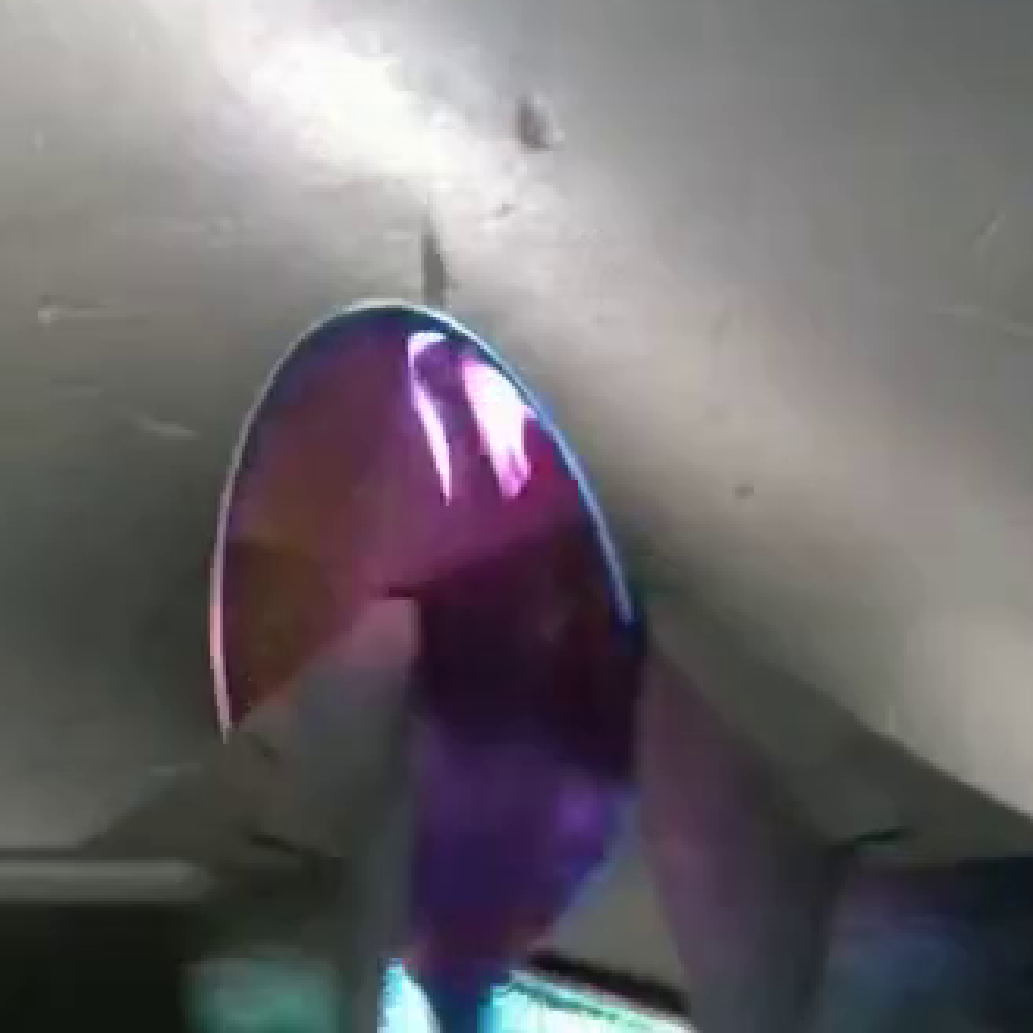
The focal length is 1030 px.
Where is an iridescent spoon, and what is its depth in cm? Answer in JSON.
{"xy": [406, 481], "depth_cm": 10.0}
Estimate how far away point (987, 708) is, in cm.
10.8
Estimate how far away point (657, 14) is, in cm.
10.2
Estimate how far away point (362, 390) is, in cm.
10.0
